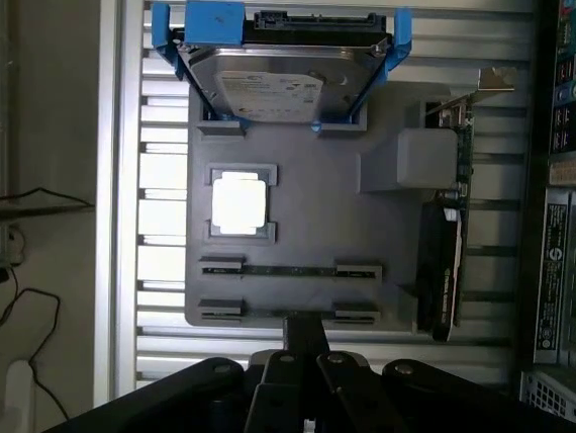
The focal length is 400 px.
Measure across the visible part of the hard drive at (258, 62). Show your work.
Real size ≈ 11.3 cm
Edges: (168, 59), (393, 68)
Size in the image = √((393 - 168)² + (68 - 59)²) = 225 px
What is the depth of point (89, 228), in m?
1.195
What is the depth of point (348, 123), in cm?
30.2
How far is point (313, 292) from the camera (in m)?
0.333
